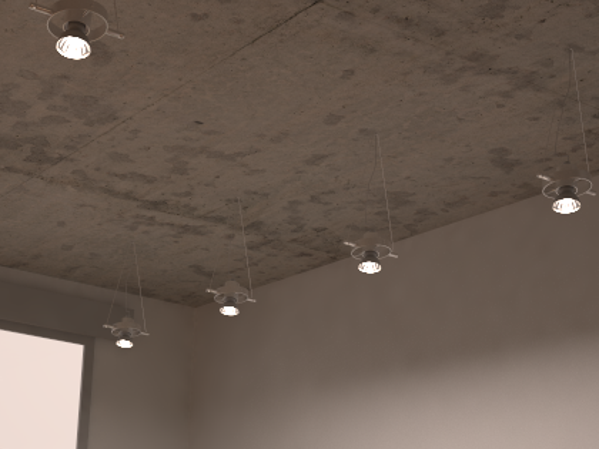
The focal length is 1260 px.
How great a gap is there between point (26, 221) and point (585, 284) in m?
2.34

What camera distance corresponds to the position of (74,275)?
6.25 meters

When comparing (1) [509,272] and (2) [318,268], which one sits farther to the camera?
(2) [318,268]

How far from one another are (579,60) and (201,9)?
3.64 ft

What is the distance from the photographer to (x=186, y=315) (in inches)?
264

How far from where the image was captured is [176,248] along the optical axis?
5753mm

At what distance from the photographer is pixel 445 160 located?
4.65 m

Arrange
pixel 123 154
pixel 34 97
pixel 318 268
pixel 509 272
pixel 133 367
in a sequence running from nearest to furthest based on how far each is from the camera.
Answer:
1. pixel 34 97
2. pixel 123 154
3. pixel 509 272
4. pixel 318 268
5. pixel 133 367

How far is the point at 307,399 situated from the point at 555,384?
4.80 feet

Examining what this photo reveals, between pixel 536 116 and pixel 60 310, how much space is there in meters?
2.84

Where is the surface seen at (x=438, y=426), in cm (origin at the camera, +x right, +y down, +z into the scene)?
(56, 81, 507)

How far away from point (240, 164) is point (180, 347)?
2.13 meters

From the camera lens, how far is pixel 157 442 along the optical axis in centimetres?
643

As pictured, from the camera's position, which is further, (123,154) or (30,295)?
(30,295)

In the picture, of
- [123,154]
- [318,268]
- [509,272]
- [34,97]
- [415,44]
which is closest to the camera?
[415,44]

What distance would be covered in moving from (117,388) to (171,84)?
8.67 ft

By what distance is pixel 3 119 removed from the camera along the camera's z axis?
172 inches

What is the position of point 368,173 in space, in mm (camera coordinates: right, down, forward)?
(249, -180, 4787)

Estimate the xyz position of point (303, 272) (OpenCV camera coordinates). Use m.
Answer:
(0.02, 0.23, 6.05)

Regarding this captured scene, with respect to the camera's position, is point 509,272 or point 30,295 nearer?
point 509,272

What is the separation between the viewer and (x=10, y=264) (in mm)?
6085

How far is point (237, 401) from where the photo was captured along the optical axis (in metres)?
6.25

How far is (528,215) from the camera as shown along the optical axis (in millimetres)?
4973
